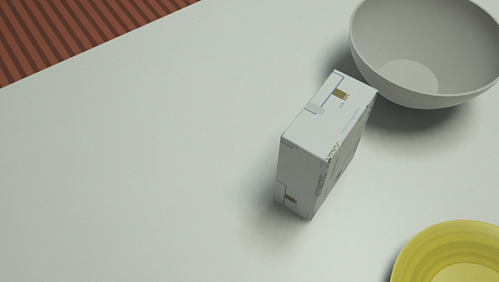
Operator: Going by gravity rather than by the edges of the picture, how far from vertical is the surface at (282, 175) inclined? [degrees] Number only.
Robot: 0
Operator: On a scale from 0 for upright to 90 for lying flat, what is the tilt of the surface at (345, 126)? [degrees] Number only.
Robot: 90
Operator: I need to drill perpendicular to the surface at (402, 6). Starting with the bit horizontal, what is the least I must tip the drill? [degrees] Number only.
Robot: 26
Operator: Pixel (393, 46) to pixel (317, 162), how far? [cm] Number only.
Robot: 27
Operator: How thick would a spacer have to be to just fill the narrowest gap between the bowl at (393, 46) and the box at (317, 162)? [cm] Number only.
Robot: 5
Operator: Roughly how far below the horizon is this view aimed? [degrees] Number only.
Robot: 56
